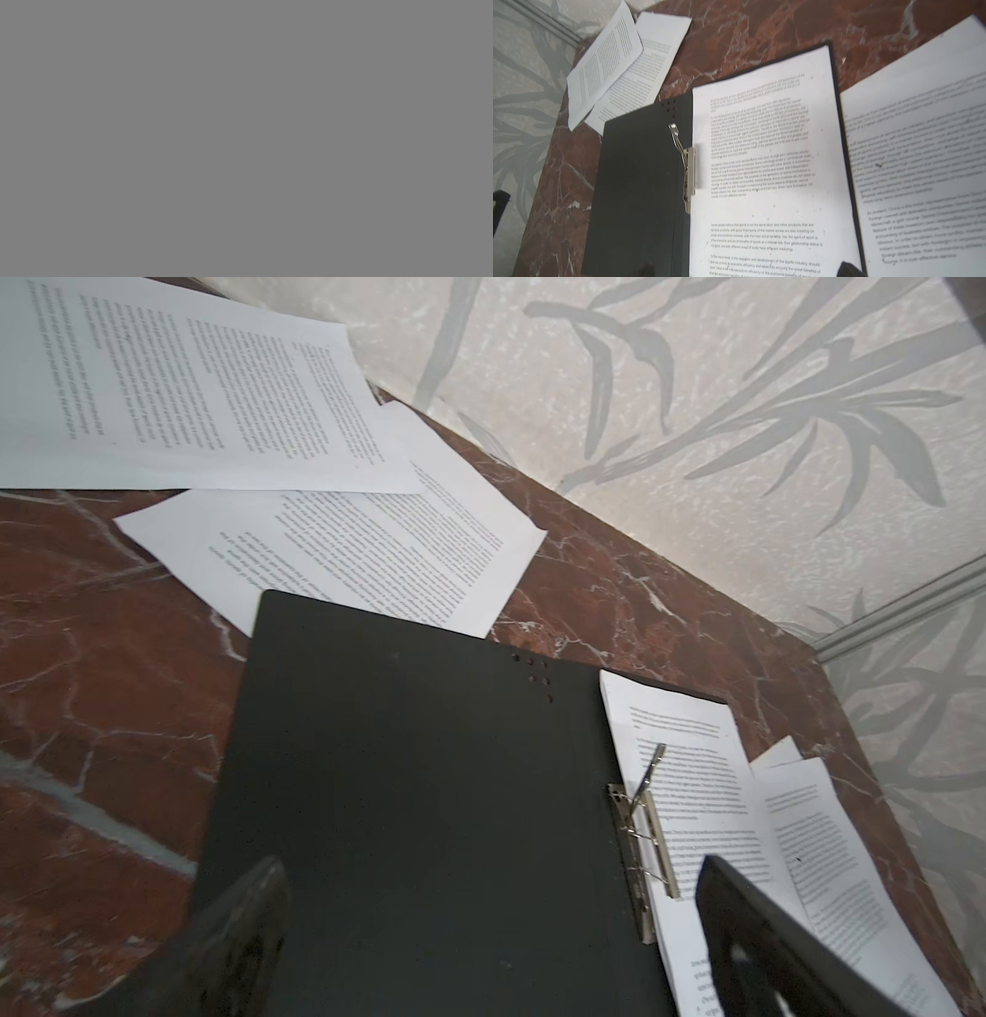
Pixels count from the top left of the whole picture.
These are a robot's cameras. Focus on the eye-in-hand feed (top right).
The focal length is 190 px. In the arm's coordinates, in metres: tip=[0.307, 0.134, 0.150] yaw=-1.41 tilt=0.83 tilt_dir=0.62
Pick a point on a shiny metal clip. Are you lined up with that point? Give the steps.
Shiny metal clip: at (692, 169)
Where the gripper would land if lowered vertically: (794, 240)
Error right in the image ~ -0.138 m
Error up in the image ~ 0.089 m
Image right, in the arm's axes = (cos(yaw), sin(yaw)) = (cos(-1.41), sin(-1.41)) = (0.160, -0.987)
Image up, in the arm's axes = (-sin(yaw), cos(yaw)) = (0.987, 0.160)
Move = error right * image right + error up * image up = -0.138 * (0.160, -0.987) + 0.089 * (0.987, 0.160) = (0.066, 0.150) m
Target = tip + move = (0.307, 0.134) + (0.066, 0.150) = (0.373, 0.284) m
Distance to move = sqrt(0.066**2 + 0.150**2) = 0.164 m
Lined up (within 0.02 m)? 0.164 >= 0.02, so no
